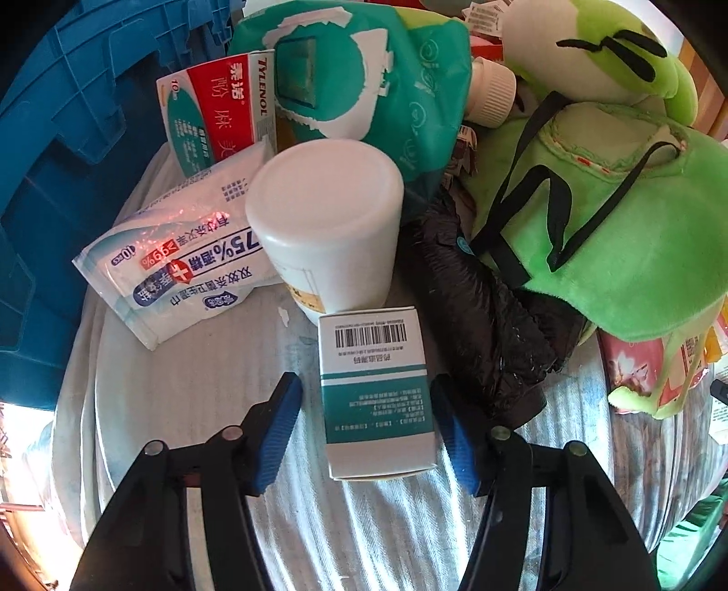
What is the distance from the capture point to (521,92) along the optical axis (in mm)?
107

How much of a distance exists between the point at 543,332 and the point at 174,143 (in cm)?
20.3

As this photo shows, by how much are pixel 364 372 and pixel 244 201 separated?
3.17 inches

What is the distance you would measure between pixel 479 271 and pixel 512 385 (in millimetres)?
49

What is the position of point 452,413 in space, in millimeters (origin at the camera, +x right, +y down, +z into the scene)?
(30, 37, 86)

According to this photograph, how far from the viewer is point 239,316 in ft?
0.42

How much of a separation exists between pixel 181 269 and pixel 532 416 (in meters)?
0.17

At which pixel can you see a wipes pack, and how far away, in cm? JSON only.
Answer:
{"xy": [181, 268], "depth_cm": 10.8}

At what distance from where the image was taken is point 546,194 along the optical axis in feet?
0.28

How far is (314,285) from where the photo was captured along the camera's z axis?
0.08 meters

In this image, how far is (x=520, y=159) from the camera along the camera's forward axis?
10.2 centimetres

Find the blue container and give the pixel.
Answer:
(68, 136)

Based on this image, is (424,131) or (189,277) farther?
(189,277)

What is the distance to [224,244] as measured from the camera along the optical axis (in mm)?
108

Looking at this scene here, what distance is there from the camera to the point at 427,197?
0.10 meters

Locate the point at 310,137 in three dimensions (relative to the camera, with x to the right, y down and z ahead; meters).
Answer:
(-0.022, -0.070, 0.102)

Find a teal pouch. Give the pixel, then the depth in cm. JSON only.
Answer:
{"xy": [364, 77], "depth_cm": 7.1}

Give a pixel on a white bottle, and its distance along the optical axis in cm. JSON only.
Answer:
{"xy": [326, 227], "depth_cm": 6.4}

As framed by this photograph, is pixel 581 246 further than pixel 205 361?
No

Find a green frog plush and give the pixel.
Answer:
(614, 218)

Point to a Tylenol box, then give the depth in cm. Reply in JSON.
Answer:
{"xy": [218, 108], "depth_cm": 8.7}

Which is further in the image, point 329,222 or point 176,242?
point 176,242

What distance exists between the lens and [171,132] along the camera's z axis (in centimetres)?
10.3
